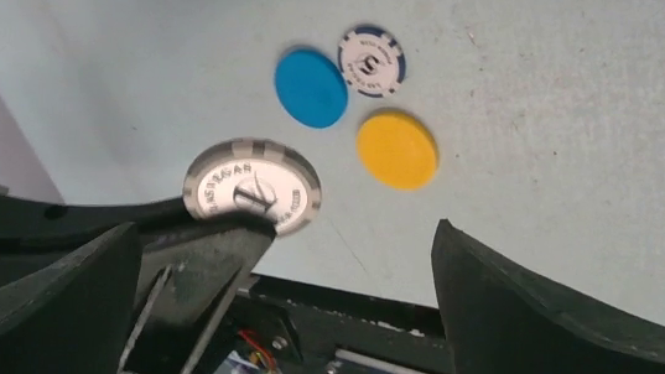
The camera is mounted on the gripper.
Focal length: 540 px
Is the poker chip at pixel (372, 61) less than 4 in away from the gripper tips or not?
No
